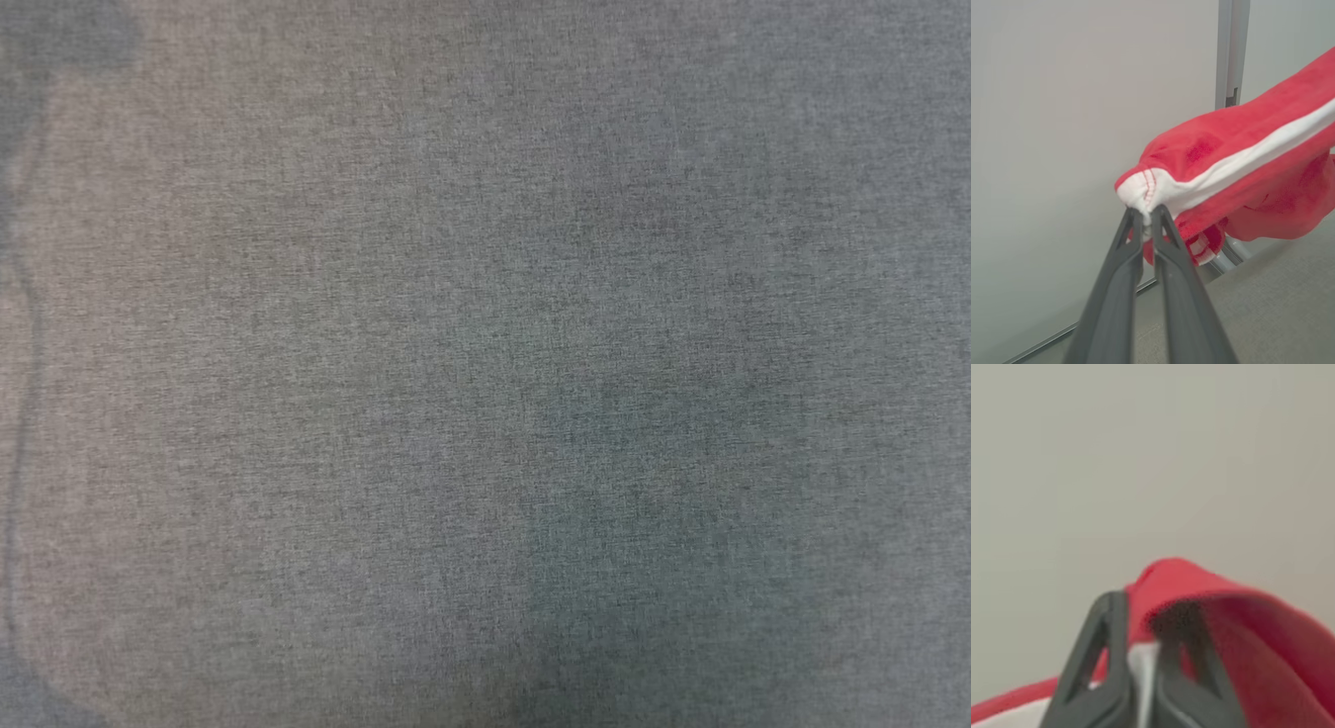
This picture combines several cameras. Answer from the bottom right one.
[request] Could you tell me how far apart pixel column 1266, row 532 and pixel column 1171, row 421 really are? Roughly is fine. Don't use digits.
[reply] Nine centimetres.
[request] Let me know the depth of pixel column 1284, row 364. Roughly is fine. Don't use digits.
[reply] Thirty-four centimetres.
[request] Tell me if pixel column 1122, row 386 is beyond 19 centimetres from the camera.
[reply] Yes.
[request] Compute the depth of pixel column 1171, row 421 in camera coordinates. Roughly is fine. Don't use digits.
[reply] Thirty-eight centimetres.
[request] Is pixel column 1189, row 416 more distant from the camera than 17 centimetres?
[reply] Yes.
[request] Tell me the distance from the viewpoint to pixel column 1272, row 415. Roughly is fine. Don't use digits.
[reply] Thirty-five centimetres.
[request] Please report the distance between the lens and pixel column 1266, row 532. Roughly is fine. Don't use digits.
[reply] Thirty-seven centimetres.
